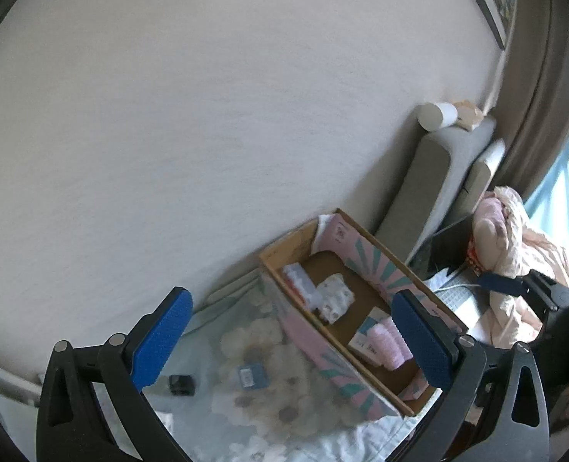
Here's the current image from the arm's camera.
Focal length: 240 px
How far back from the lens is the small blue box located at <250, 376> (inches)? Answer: 13.2 inches.
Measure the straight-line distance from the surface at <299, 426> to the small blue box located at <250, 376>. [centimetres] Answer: 12.6 centimetres.
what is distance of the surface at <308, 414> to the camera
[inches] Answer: 12.3 inches.
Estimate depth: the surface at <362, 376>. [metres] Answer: 0.257 metres.
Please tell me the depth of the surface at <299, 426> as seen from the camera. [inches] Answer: 11.8 inches.
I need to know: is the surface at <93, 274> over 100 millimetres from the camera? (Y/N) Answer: Y.
